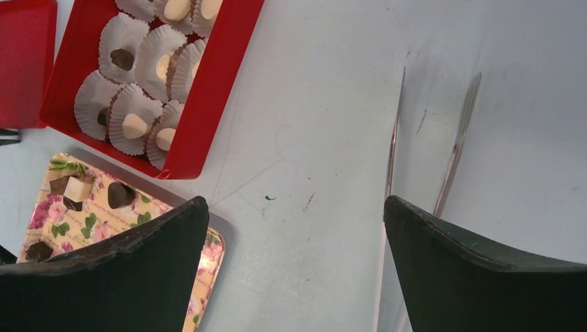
<question>If a scanner read this picture from top to bottom, which of the white paper cup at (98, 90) or the lid would get scanned last?</question>
<answer>The white paper cup</answer>
<question>If a gradient fades the image to black at its top edge, which of the white paper cup or the lid would be dimmed more?</question>
<answer>The lid</answer>
